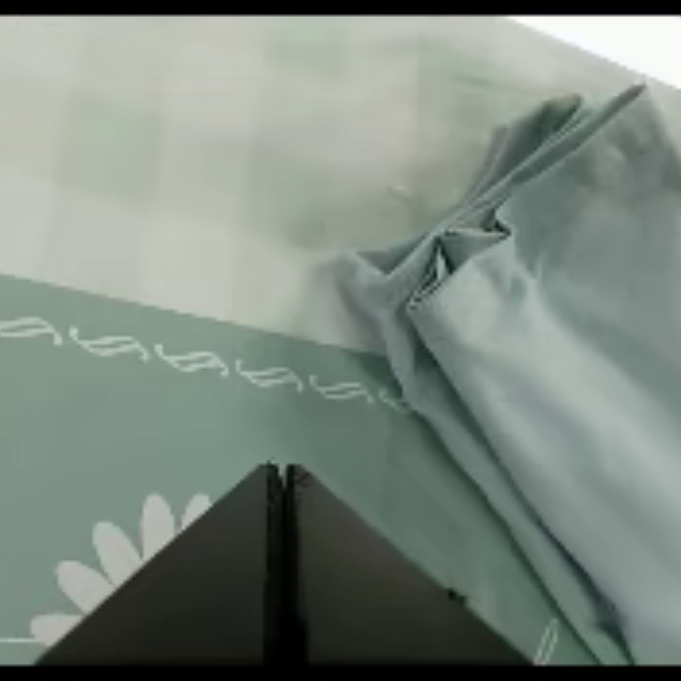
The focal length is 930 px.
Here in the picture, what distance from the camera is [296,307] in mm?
399

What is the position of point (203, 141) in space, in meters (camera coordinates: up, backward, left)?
(0.084, -0.389, 0.058)

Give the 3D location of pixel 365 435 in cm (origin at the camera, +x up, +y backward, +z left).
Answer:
(-4.1, -40.7, -1.1)

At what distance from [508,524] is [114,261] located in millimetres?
216

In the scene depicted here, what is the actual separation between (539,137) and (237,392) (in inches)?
8.11

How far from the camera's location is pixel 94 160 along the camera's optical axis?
0.367 metres

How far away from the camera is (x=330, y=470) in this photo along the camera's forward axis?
396 mm

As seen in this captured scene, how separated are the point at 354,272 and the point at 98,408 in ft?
0.422

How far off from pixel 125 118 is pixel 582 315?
0.791ft

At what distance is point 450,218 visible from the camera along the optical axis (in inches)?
17.36

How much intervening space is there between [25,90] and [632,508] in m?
0.342

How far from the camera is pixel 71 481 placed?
1.134 ft

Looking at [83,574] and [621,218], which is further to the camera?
[621,218]

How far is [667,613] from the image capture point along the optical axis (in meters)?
0.471

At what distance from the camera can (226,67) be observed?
0.399m

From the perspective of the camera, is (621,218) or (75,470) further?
(621,218)

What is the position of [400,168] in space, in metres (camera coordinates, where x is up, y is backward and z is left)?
(0.080, -0.432, -0.028)

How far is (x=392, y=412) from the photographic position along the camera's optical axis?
0.414 meters

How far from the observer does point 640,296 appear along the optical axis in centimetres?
48.8

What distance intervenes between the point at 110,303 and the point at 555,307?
220 mm
